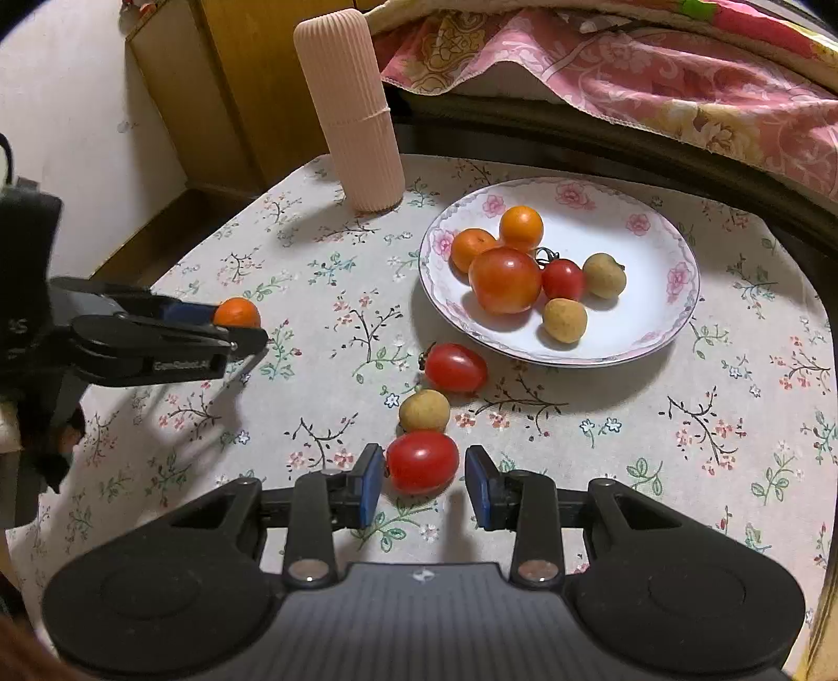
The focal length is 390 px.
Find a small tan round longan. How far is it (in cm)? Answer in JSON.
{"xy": [425, 412], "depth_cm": 19.0}
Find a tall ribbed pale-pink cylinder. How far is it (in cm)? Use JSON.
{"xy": [356, 121], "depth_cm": 26.0}
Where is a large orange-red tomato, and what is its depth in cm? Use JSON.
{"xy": [504, 281], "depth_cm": 20.8}
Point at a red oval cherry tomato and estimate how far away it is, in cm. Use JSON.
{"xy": [422, 462], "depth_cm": 17.2}
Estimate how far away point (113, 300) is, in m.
0.176
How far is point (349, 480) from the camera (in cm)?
10.4
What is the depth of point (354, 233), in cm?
32.5
